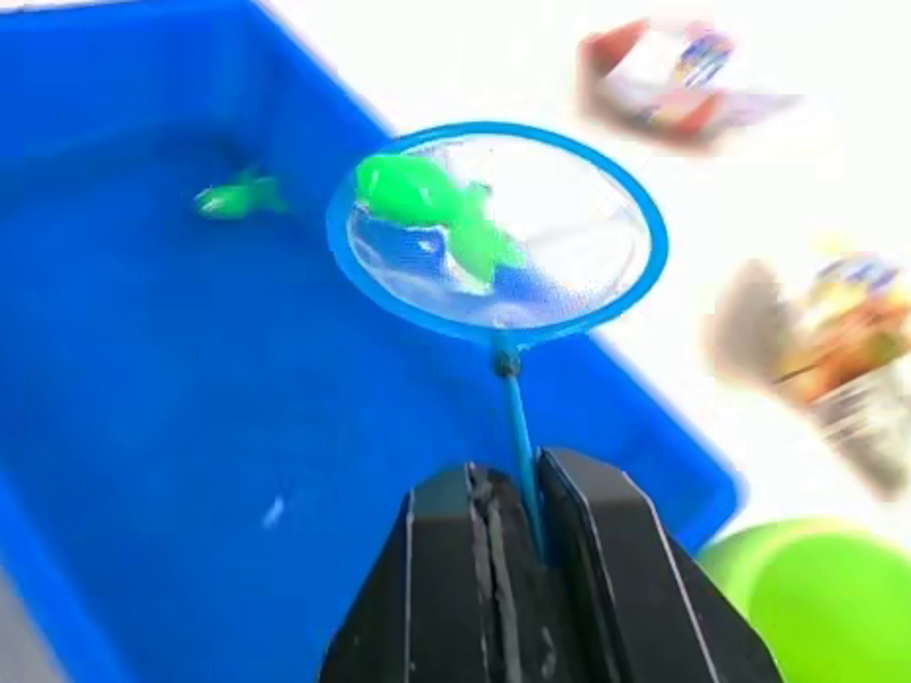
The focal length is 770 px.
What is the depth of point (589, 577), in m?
0.07
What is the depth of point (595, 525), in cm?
7.0
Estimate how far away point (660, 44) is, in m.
0.51
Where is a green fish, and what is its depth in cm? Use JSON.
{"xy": [405, 189], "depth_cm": 18.0}
